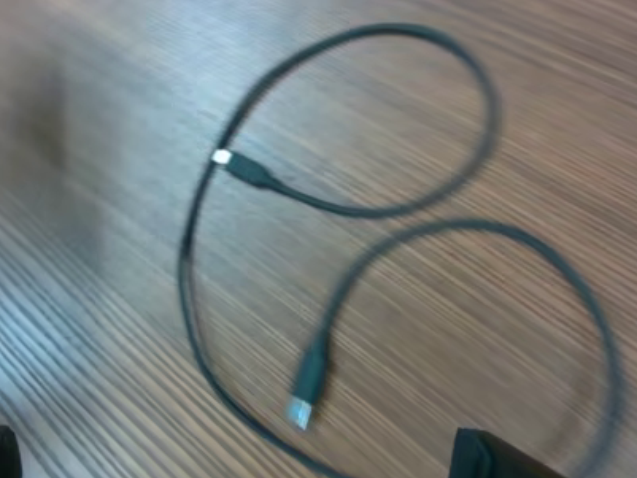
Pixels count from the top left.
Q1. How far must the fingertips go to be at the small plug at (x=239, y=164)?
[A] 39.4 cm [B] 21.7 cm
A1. [B] 21.7 cm

